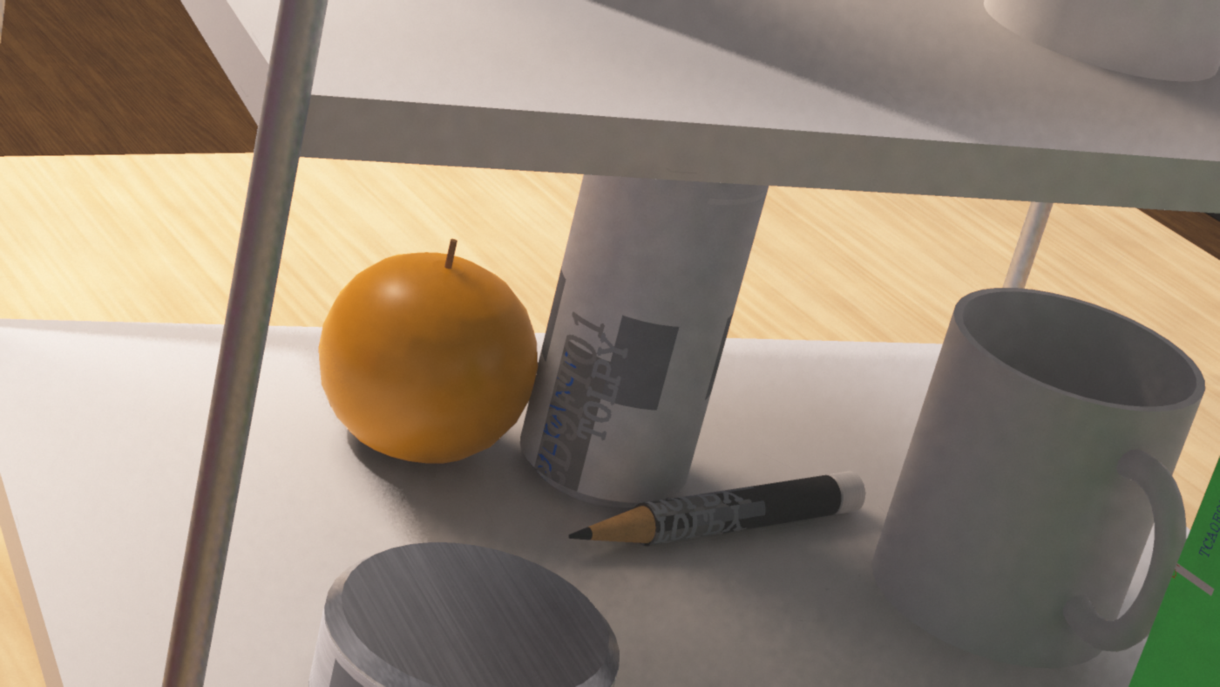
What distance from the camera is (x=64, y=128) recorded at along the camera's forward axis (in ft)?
10.799

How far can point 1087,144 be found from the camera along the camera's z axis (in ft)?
1.766

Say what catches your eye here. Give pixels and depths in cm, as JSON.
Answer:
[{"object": "jar", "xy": [637, 335], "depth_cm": 74.4}, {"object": "marker", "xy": [731, 510], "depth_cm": 77.3}]

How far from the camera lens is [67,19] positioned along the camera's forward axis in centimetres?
369.7

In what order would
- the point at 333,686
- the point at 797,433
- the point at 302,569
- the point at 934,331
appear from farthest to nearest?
the point at 934,331 > the point at 797,433 > the point at 302,569 > the point at 333,686

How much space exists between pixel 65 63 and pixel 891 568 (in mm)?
2961

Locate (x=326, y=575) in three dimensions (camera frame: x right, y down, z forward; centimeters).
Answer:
(-8.8, 7.2, 70.0)

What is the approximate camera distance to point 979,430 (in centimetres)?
72.4

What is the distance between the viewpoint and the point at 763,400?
2.899ft

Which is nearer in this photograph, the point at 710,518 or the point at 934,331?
the point at 710,518

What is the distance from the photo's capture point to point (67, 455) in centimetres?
72.9

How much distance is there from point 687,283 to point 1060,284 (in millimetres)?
421

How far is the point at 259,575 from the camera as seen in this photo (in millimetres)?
692

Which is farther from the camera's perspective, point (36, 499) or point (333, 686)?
point (36, 499)

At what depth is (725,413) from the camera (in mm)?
865

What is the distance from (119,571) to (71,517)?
0.104 feet

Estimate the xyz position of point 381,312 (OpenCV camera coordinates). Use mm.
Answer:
(-75, -10, 741)

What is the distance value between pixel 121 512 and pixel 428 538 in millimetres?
99
